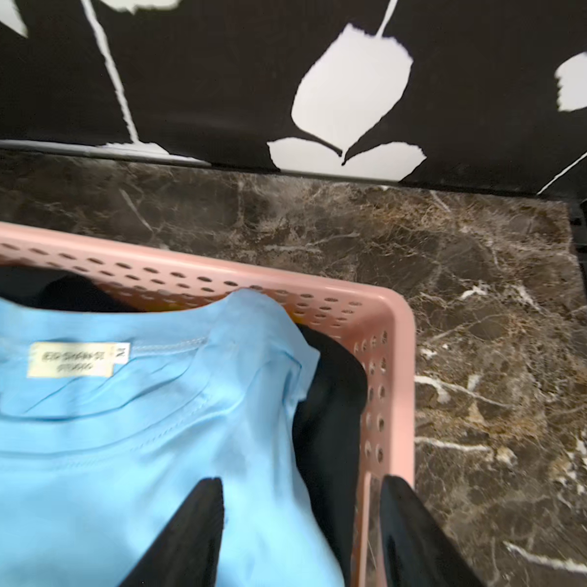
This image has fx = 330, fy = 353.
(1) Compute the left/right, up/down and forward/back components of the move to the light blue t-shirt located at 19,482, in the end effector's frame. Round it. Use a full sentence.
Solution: Move the gripper 13 cm to the left, 5 cm down and 4 cm forward.
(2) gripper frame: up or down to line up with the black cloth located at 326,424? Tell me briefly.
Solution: It's down.
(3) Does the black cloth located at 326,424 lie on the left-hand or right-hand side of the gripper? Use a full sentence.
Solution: With the gripper as reference, the black cloth located at 326,424 sits to the right.
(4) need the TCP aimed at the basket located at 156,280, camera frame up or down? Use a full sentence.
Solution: For pointing at the basket, the required shift in the wrist image is up.
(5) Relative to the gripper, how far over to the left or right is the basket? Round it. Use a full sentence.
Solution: Measured sideways from the fingers, the position of the basket is 8 cm to the left.
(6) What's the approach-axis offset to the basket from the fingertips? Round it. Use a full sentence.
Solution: The remaining forward travel before the fingers are even with the basket is 10 cm.
